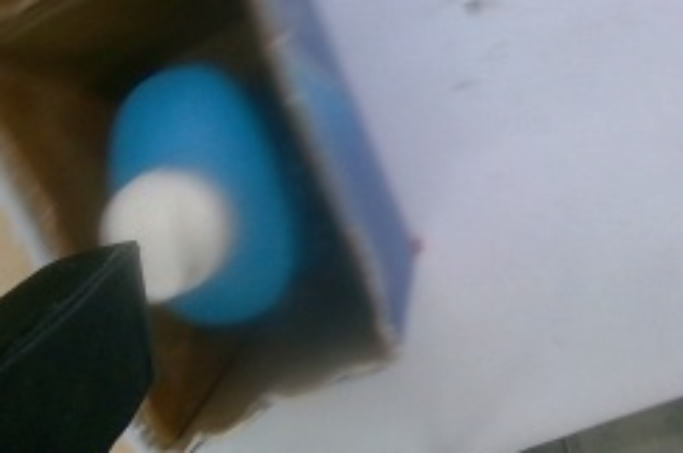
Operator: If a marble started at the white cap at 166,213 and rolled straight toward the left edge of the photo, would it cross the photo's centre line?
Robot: no
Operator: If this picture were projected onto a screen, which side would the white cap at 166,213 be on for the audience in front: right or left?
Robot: left
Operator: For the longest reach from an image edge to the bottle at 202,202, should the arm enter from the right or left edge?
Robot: right
